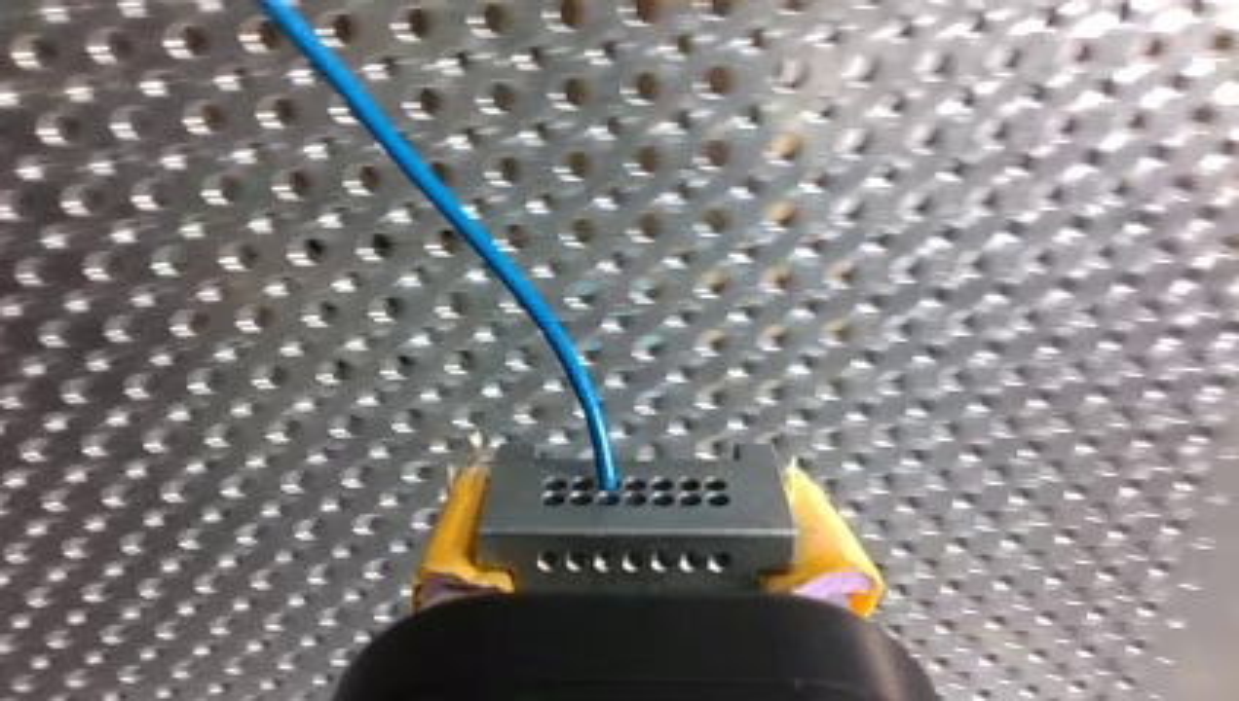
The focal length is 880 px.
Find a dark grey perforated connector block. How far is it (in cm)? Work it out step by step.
Position in the image: (635, 506)
Endpoints: (477, 518), (790, 518)
Span in the image = 790 − 477 = 313 px
Actual span ≈ 4.1 cm
Depth = focal length × actual span ÷ span in the image = 880 × 4.1 ÷ 313 = 11.5 cm
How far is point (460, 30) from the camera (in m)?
0.24
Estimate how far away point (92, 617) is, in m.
0.32
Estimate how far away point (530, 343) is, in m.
0.28
